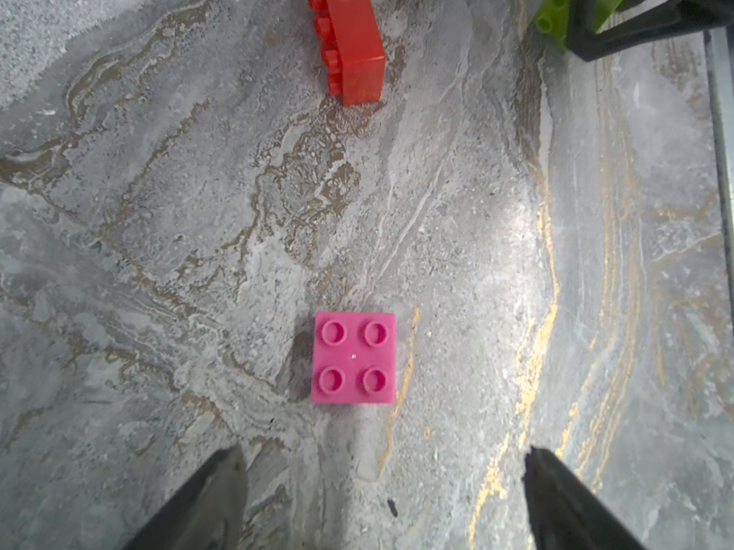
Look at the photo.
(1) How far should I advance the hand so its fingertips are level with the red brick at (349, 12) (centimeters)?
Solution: About 13.5 centimeters
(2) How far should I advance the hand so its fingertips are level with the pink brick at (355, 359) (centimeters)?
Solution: About 5.7 centimeters
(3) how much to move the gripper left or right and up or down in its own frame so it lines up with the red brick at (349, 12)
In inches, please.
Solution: Left by 0.6 inches / up by 3.5 inches
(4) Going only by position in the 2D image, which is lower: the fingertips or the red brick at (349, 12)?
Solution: The fingertips
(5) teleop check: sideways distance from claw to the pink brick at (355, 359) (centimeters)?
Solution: Left by 1.1 centimeters
